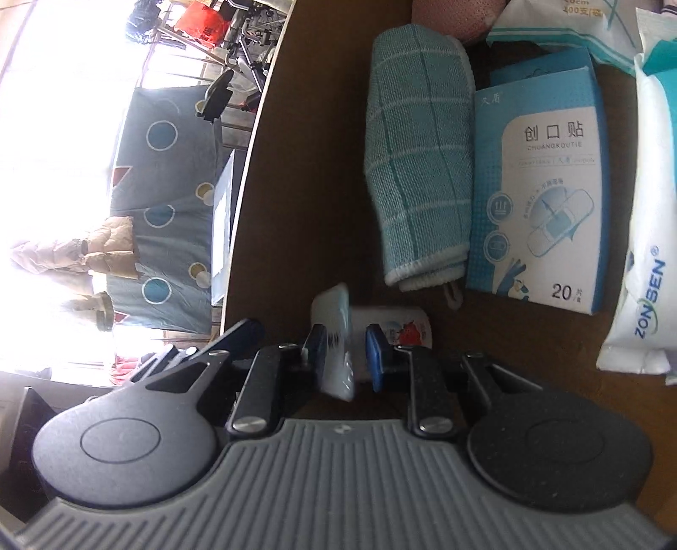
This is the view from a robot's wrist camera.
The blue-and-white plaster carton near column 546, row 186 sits 0.132 m from the camera.
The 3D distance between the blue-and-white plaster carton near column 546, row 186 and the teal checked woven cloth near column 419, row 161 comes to 0.068 m.
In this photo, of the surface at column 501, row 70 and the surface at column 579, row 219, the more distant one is the surface at column 501, row 70.
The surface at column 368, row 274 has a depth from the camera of 0.238 m.
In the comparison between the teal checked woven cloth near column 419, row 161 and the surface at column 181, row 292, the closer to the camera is the teal checked woven cloth near column 419, row 161.
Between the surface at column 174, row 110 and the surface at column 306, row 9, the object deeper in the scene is the surface at column 174, row 110.
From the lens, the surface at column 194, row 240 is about 2.188 m away.
